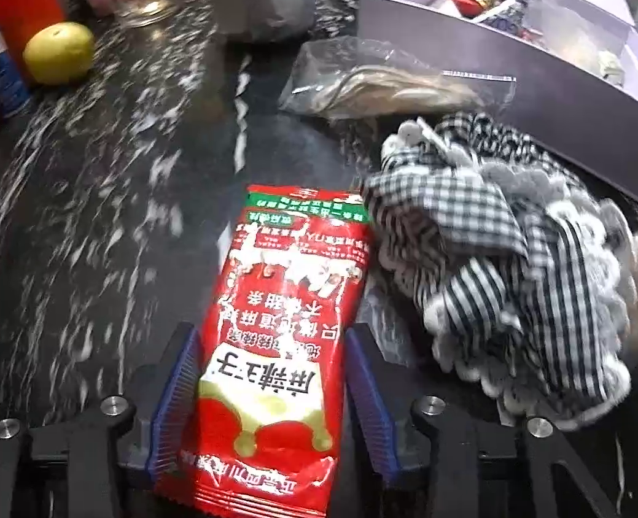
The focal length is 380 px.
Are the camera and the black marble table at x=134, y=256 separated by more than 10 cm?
Yep
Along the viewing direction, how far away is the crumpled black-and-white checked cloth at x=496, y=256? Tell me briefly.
It's about 9.9 cm away.
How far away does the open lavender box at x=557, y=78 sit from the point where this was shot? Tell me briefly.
Looks like 15.6 cm.
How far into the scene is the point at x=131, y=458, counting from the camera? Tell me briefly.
The camera is 6.2 cm from the point at x=131, y=458.
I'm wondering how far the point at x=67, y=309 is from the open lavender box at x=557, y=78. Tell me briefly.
~26.5 cm
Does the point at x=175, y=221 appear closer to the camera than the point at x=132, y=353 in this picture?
Nope
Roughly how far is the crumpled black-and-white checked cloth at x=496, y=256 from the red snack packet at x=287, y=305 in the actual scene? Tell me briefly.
Approximately 7.0 cm.
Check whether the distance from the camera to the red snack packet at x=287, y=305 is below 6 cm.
Nope
